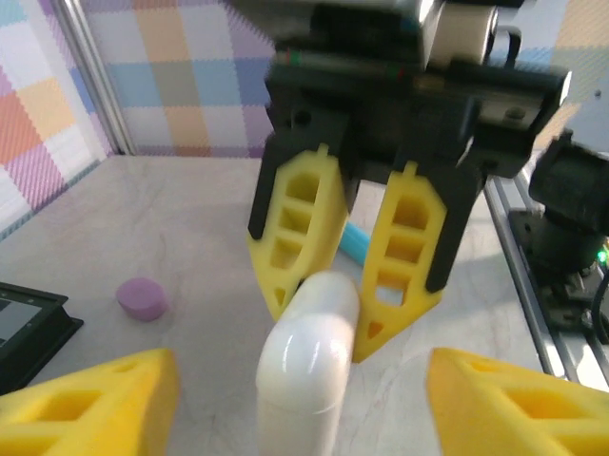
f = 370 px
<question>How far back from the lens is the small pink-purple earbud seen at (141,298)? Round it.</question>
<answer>16 inches</answer>
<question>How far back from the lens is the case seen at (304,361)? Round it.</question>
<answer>3 inches</answer>
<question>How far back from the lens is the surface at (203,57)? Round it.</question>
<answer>27 inches</answer>
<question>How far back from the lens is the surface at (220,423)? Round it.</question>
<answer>12 inches</answer>
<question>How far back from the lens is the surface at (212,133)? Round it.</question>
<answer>31 inches</answer>
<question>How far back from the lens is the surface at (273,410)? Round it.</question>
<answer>3 inches</answer>
